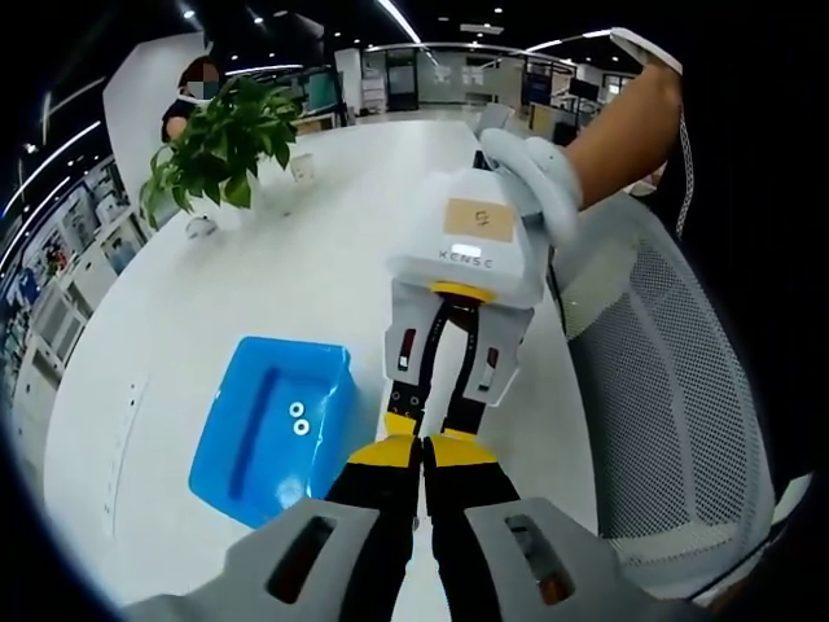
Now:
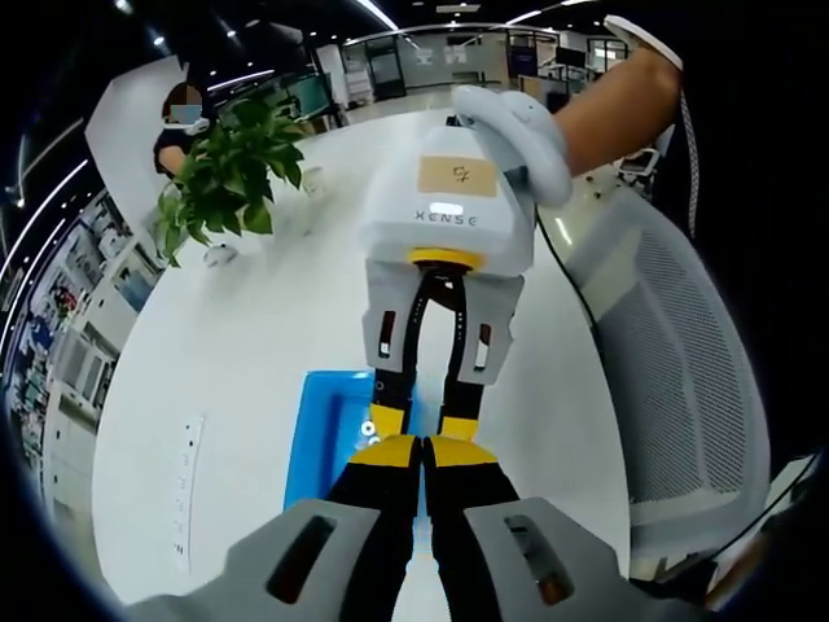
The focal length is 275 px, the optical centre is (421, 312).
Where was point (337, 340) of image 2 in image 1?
[288, 316]
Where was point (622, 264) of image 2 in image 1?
[606, 268]
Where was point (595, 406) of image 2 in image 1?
[564, 419]
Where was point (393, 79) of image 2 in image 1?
[407, 92]
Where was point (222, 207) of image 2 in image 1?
[206, 173]
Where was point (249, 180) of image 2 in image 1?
[238, 154]
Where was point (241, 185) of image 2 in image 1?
[226, 152]
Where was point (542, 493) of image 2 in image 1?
hidden
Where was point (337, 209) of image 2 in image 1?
[321, 196]
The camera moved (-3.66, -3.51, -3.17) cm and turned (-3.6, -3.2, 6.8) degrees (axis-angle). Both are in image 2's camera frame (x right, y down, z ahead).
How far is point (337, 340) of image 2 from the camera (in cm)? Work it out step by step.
In image 1: (288, 316)
Lens distortion: too large to triangulate
Depth by eye ~ 36.6 cm
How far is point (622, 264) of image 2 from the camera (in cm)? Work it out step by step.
In image 1: (606, 268)
Lens distortion: too large to triangulate
Depth by eye ~ 29.8 cm
